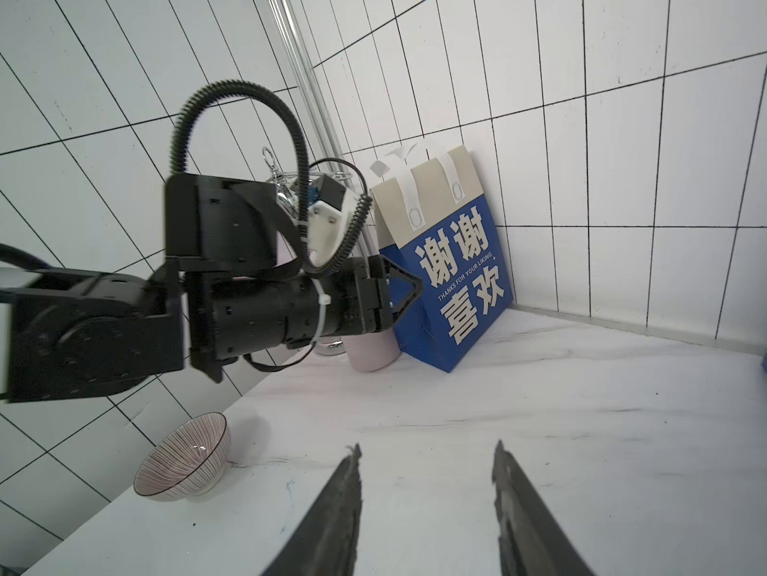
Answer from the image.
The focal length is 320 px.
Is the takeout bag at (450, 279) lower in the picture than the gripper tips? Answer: No.
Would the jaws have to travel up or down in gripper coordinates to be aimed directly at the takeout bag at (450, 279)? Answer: Down.
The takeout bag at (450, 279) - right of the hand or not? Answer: Yes.
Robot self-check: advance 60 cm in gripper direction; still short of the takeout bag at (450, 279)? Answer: No.
